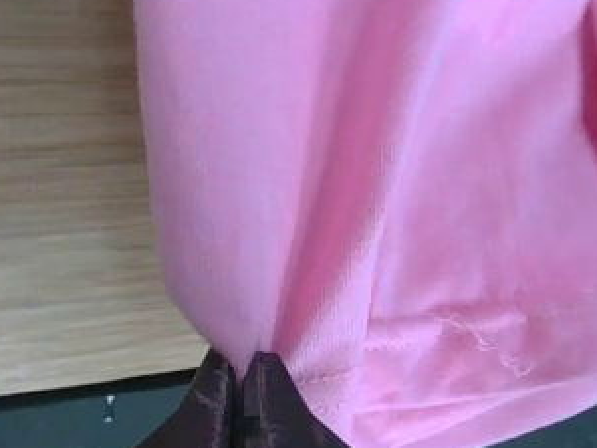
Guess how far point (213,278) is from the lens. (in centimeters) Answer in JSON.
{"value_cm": 14.9}
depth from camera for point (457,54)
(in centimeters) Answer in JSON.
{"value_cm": 18.4}
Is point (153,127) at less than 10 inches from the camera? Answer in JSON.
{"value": true}
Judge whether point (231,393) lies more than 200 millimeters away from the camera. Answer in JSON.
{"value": false}
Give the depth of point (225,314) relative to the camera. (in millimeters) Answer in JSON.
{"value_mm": 147}
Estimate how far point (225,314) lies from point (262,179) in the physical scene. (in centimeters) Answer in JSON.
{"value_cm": 3.1}
